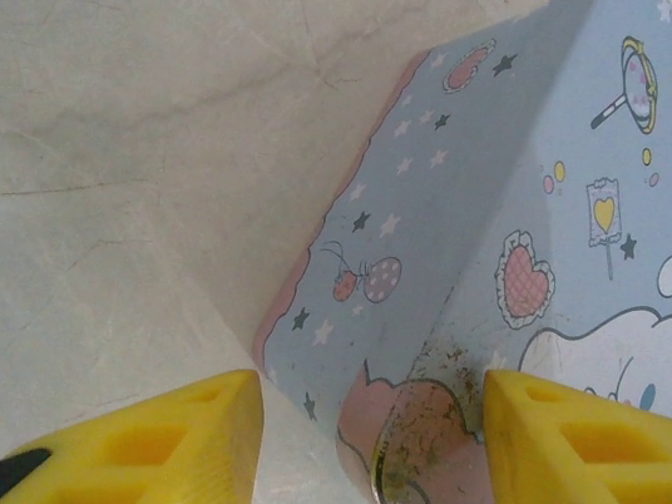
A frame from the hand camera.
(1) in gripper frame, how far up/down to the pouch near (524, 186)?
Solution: up 3.4 centimeters
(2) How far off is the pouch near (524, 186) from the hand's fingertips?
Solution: approx 5.1 centimeters
